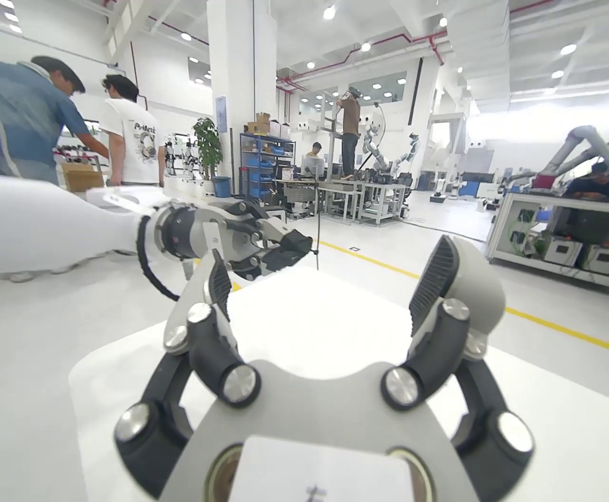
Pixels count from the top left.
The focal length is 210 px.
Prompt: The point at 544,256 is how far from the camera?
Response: around 244.4cm

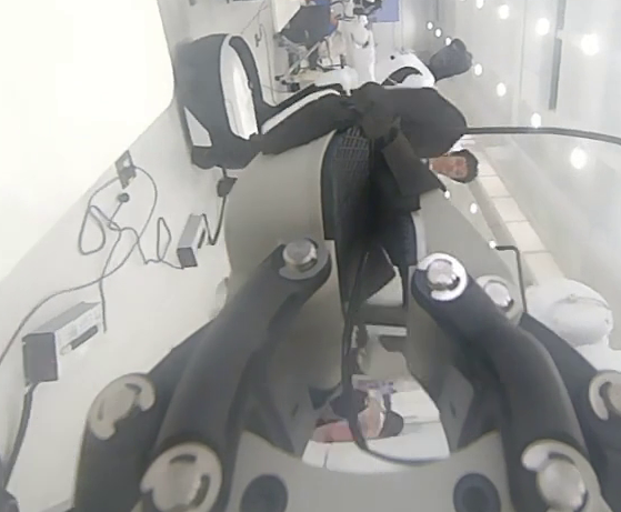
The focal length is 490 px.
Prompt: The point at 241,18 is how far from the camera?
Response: around 338.6cm

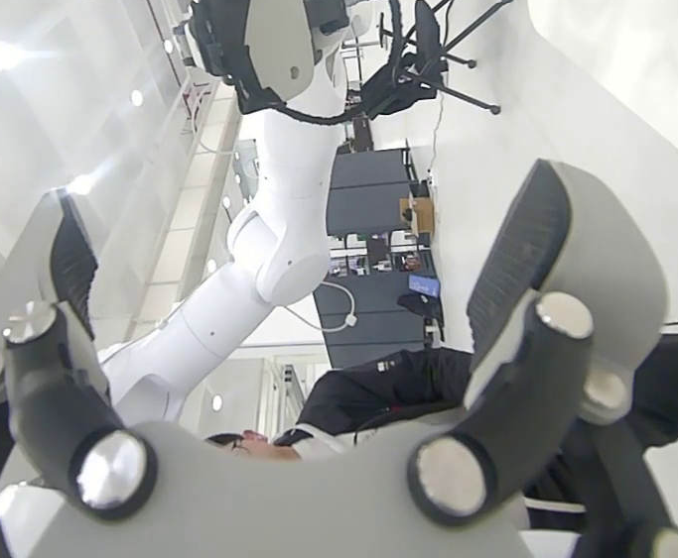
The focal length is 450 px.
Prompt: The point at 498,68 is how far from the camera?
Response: around 238.8cm

